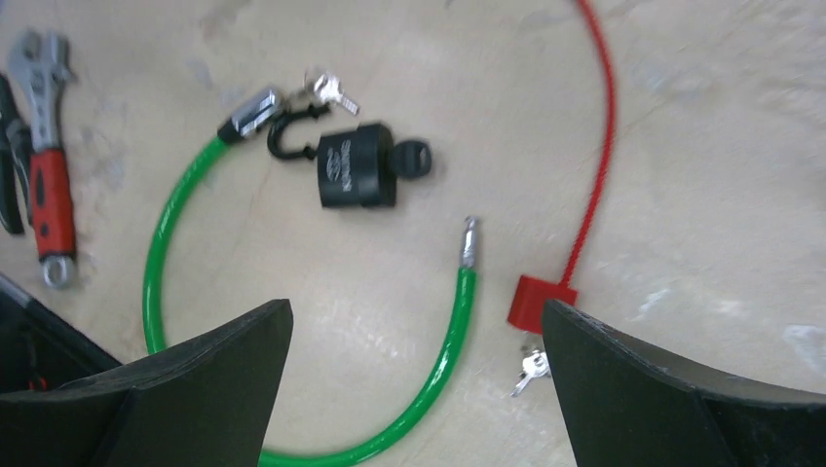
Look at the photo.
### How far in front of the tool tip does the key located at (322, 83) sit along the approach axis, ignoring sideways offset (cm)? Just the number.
22.1

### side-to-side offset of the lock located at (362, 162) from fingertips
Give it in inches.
1.4 left

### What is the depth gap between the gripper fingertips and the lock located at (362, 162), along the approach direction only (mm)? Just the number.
140

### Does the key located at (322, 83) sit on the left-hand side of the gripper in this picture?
Yes.

